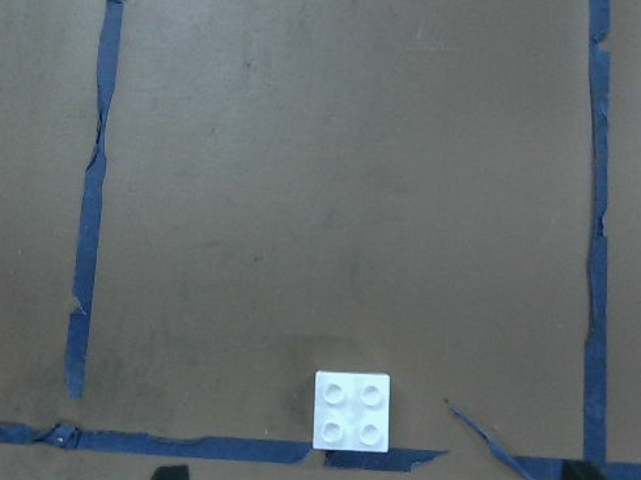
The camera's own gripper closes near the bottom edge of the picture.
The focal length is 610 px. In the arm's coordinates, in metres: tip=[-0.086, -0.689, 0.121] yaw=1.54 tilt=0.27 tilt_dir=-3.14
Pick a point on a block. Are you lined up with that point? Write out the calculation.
Block: pixel (352, 399)
Spot straight below the gripper: (359, 432)
Error right in the picture ≈ -0.002 m
Error up in the picture ≈ 0.013 m
Picture right, in the arm's axes = (cos(yaw), sin(yaw)) = (cos(1.54), sin(1.54)) = (0.031, 1.000)
Picture up, in the arm's axes = (-sin(yaw), cos(yaw)) = (-1.000, 0.031)
Move = error right × picture right + error up × picture up = -0.002 × (0.031, 1.000) + 0.013 × (-1.000, 0.031) = (-0.013, -0.002) m
New position = tip + move = (-0.086, -0.689) + (-0.013, -0.002) = (-0.099, -0.691) m
Length of the move = √((-0.013)² + (-0.002)²) = 0.013 m
Lined up (within 0.02 m)? 0.013 < 0.02, so yes
